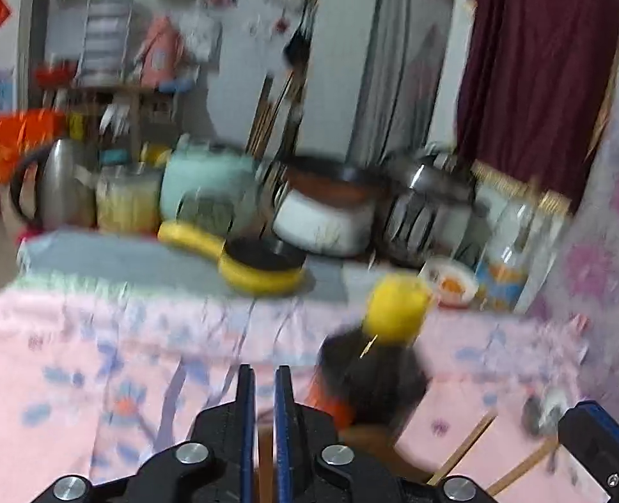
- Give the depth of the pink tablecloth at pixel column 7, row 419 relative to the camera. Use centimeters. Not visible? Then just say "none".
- 31.8 cm
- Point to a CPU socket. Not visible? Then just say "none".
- none
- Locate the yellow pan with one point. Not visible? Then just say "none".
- column 257, row 265
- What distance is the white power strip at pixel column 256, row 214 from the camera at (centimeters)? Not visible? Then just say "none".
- none
